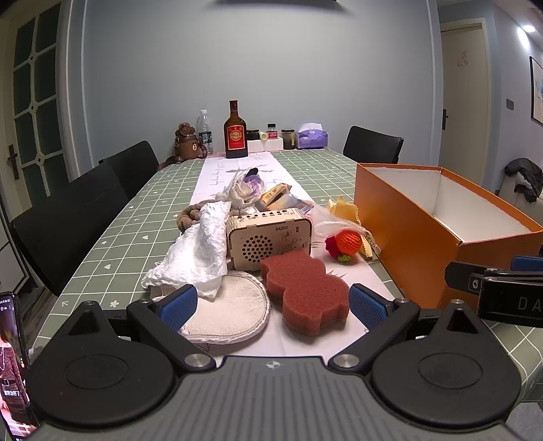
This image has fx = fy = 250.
[request] Can you tell me which is farther away, the purple tissue pack at pixel (312, 138) or the fabric flower at pixel (248, 188)? Use a full sentence.
[reply] Between the fabric flower at pixel (248, 188) and the purple tissue pack at pixel (312, 138), the one that lies farther from the camera is the purple tissue pack.
[request] Say the depth of the wooden radio at pixel (270, 239). Use a full sentence.
[reply] Looking through the camera, the wooden radio at pixel (270, 239) is about 13.5 inches away.
[request] Which is closest to the camera between the crumpled white cloth at pixel (199, 253) and the green checked table at pixel (136, 217)? Use a full sentence.
[reply] Depth-wise, of the crumpled white cloth at pixel (199, 253) and the green checked table at pixel (136, 217), the nearer is the crumpled white cloth.
[request] Of the two, the orange crocheted ball at pixel (348, 242) and the dark red sponge at pixel (304, 288), which is closest to the camera? Use a full sentence.
[reply] Of the dark red sponge at pixel (304, 288) and the orange crocheted ball at pixel (348, 242), the one nearer the lens is the dark red sponge.
[request] Compute the depth of pixel (278, 147) in camera coordinates. Use a full sentence.
[reply] The estimated depth of pixel (278, 147) from the camera is 46.4 inches.
[request] Can you measure the liquor bottle at pixel (235, 132) to the orange crocheted ball at pixel (348, 242)? Use a full sentence.
[reply] The direct distance between the liquor bottle at pixel (235, 132) and the orange crocheted ball at pixel (348, 242) works out to 32.9 inches.
